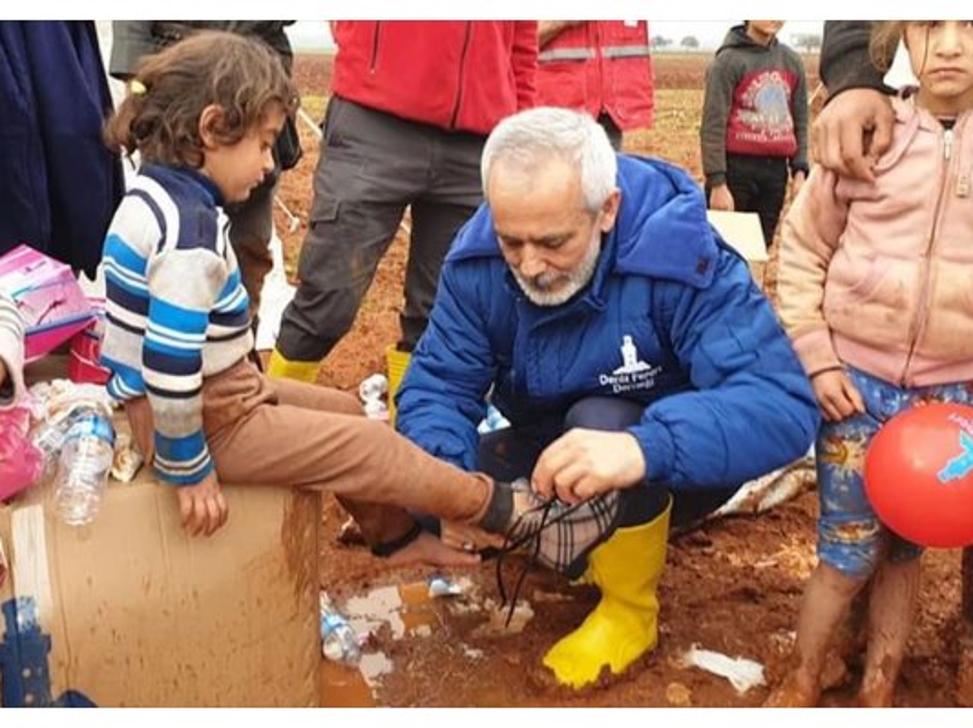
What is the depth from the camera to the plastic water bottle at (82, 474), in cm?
271.7
